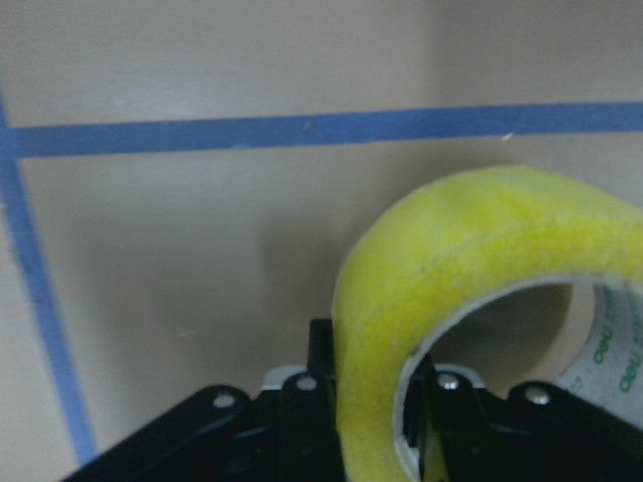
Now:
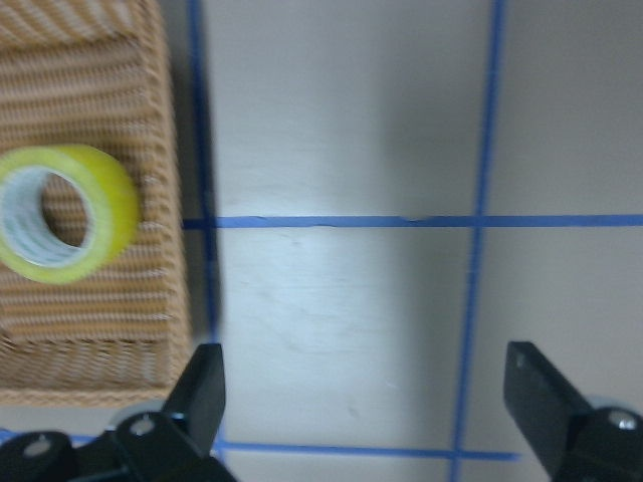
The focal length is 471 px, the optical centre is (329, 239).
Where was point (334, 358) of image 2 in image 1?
out of view
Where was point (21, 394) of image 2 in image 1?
out of view
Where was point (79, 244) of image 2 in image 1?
out of view
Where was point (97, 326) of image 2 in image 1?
out of view
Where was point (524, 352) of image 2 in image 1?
on the gripper
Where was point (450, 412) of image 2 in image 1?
out of view
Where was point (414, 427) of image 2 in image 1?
out of view
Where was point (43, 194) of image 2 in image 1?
out of view
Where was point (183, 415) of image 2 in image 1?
on the gripper
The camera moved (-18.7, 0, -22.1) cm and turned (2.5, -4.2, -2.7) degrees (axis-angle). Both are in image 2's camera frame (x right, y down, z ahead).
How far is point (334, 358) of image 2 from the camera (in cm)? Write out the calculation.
In image 1: out of view, so can't triangulate
Depth by eye: about 44.6 cm
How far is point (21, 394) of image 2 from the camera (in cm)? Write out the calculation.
In image 1: out of view, so can't triangulate
Depth by eye: about 40.6 cm
